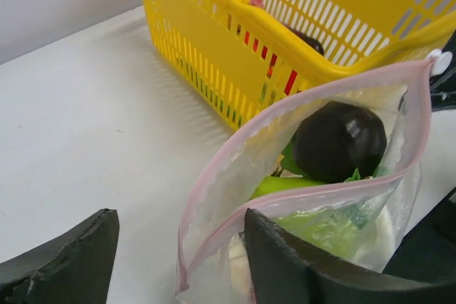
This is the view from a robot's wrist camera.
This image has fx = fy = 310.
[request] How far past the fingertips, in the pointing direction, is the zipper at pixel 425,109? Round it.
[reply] approx. 3 in
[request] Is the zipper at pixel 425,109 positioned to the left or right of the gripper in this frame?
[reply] right
